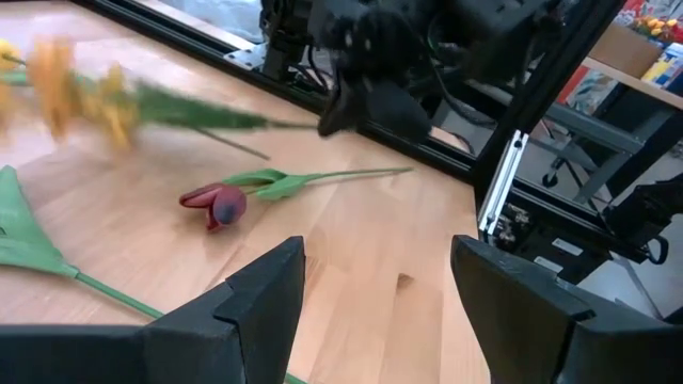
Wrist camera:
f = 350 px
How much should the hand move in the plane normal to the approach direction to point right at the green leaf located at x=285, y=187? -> Aligning the claw with the green leaf located at x=285, y=187 in the gripper frame takes 73 mm left and 61 mm down.
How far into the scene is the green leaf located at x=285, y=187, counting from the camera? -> Close to 364 mm.
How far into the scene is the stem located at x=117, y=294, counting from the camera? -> Close to 224 mm.
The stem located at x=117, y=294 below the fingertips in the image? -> Yes.
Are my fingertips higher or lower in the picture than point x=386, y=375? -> In the picture, the fingertips appear higher than point x=386, y=375.
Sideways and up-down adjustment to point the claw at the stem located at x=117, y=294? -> 159 mm left and 82 mm down, then it's aligned.
